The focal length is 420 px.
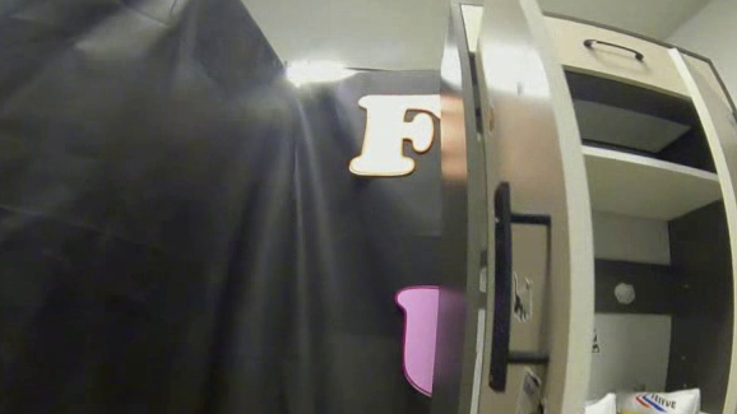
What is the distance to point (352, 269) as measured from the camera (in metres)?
1.00

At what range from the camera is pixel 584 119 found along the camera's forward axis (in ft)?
2.32

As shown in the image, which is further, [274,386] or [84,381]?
[274,386]

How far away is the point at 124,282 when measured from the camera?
44.3cm

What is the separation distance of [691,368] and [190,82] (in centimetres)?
106.2

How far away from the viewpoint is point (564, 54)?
577 millimetres

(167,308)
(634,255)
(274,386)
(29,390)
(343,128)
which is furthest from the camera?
(343,128)

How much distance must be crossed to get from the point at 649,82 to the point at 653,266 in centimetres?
41.8

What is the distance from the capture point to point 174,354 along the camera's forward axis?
543mm

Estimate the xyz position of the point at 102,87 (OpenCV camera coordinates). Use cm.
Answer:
(-31.3, -18.9, 40.5)

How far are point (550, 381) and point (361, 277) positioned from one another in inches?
31.64

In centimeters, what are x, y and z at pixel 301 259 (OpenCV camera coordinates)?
(-17.0, 14.8, 101.9)

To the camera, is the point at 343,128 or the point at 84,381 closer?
the point at 84,381

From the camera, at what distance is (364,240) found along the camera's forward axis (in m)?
1.02

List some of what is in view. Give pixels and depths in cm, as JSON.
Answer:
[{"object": "shoe cabinet", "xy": [619, 214], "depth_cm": 72.8}]

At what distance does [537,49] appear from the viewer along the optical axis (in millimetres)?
261

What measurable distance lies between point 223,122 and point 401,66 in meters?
0.65

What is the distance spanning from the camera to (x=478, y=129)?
1.606 feet
